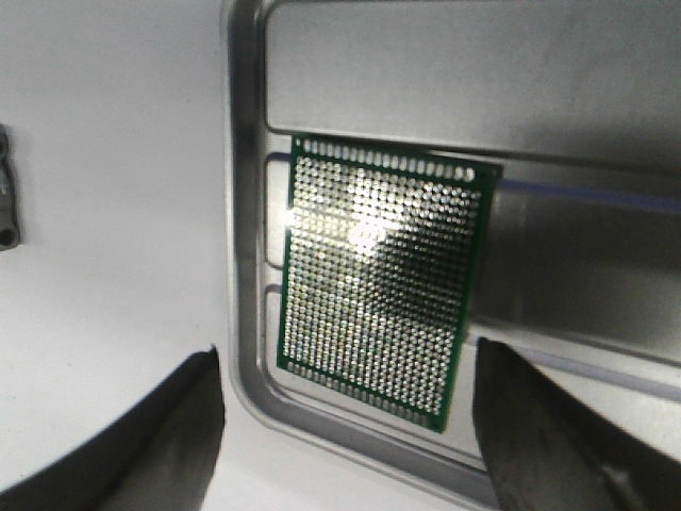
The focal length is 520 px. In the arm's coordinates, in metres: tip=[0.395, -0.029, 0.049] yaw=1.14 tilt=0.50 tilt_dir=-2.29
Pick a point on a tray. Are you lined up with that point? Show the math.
Tray: pixel (242, 319)
Where the gripper would land: (413, 324)
Gap right in the image ≈ -0.062 m
Gap up in the image ≈ -0.007 m
Image right, in the arm's axes = (cos(yaw), sin(yaw)) = (cos(1.14), sin(1.14)) = (0.418, 0.909)
Image up, in the arm's axes = (-sin(yaw), cos(yaw)) = (-0.909, 0.418)
Move = gap right × image right + gap up × image up = -0.062 × (0.418, 0.909) + (-0.007) × (-0.909, 0.418) = (-0.020, -0.059) m
New position = tip + move = (0.395, -0.029) + (-0.020, -0.059) = (0.375, -0.088) m
Length of the move = √((-0.020)² + (-0.059)²) = 0.062 m
Lined up (within 0.02 m)? 0.062 ≥ 0.02, so no
